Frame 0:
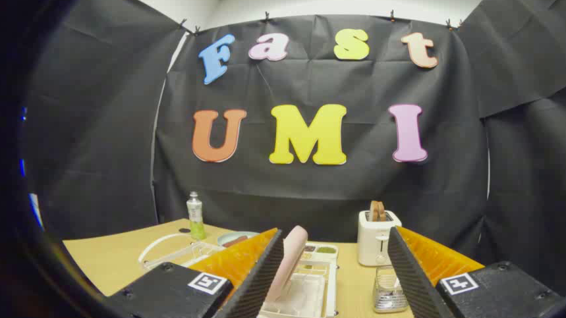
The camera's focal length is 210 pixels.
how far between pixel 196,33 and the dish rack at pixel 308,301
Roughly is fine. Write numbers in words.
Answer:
one thousand seven hundred eleven millimetres
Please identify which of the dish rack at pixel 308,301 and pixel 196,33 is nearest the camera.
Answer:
the dish rack at pixel 308,301
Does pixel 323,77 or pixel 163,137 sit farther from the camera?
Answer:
pixel 163,137
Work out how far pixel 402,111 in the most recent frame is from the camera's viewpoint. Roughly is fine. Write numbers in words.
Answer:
eight hundred nineteen millimetres
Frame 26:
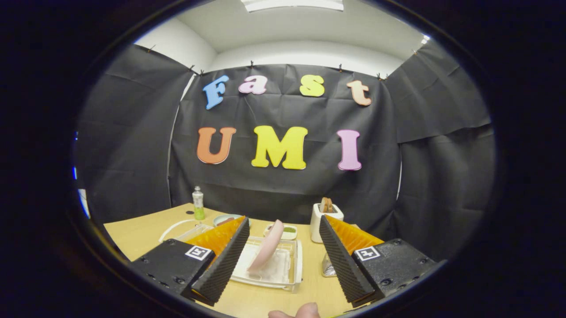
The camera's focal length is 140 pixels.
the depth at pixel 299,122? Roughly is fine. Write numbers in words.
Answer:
eight hundred sixty-nine millimetres
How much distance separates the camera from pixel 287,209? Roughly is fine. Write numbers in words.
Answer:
eight hundred forty-four millimetres
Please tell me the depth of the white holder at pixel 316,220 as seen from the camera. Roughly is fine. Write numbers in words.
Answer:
five hundred thirty-seven millimetres
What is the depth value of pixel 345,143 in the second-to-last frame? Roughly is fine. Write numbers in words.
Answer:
eight hundred seventy-two millimetres
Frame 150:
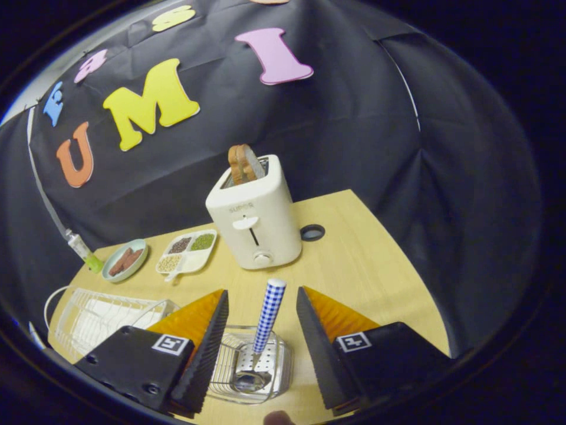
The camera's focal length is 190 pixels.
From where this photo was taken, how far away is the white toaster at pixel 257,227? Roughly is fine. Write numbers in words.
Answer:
two hundred sixty-four millimetres
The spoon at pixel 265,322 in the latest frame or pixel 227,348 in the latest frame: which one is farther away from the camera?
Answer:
pixel 227,348 in the latest frame
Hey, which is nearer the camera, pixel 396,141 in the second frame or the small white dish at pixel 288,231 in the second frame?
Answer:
the small white dish at pixel 288,231 in the second frame
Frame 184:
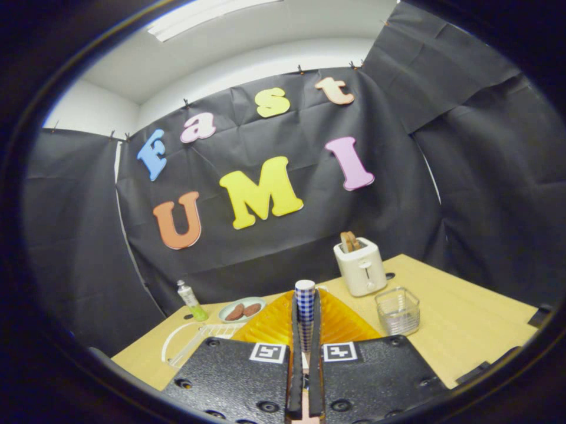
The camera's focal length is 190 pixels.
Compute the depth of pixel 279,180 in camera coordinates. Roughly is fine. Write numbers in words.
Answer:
eight hundred sixty-one millimetres
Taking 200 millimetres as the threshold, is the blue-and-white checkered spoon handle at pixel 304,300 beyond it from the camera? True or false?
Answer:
false
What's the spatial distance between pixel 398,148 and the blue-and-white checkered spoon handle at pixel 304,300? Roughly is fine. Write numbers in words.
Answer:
nine hundred ninety millimetres
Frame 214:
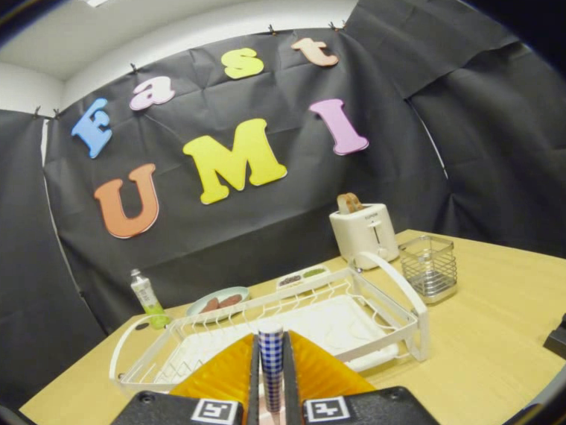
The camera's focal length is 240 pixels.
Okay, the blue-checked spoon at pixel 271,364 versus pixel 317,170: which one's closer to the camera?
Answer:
the blue-checked spoon at pixel 271,364
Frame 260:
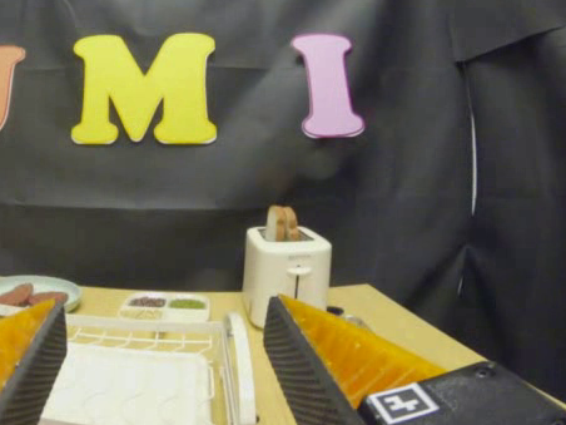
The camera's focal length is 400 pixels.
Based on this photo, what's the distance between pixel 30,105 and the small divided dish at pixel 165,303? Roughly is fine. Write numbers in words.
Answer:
six hundred six millimetres
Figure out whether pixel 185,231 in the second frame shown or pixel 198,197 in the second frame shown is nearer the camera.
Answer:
pixel 185,231 in the second frame shown
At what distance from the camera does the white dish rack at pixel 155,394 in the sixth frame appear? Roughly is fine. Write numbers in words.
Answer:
three hundred ninety-two millimetres
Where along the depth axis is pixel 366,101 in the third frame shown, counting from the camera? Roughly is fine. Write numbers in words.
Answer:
four hundred forty-three millimetres
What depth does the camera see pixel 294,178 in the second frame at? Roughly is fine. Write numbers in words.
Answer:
eight hundred fifty-seven millimetres
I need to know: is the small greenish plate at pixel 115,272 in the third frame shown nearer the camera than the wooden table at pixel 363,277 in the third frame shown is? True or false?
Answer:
false
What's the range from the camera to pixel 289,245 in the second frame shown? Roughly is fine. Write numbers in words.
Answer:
four hundred seventy-nine millimetres
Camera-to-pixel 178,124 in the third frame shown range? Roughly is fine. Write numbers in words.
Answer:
four hundred forty-two millimetres
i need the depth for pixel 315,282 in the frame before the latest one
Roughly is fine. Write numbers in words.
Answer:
four hundred forty-eight millimetres
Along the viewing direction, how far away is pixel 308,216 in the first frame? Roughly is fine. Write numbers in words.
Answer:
eight hundred eighty-three millimetres
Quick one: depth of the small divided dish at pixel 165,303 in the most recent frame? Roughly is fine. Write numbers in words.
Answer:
six hundred ninety-seven millimetres
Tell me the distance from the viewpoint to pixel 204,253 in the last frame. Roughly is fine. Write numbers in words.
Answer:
nine hundred thirteen millimetres
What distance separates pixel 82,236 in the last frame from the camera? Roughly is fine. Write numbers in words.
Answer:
eight hundred forty millimetres
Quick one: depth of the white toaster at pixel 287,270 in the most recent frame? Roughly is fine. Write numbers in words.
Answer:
six hundred fifteen millimetres
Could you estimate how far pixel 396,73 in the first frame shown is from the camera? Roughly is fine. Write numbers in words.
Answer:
eight hundred thirty millimetres
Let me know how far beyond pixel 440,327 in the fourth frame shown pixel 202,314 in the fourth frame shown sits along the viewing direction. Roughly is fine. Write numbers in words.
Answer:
four hundred eight millimetres
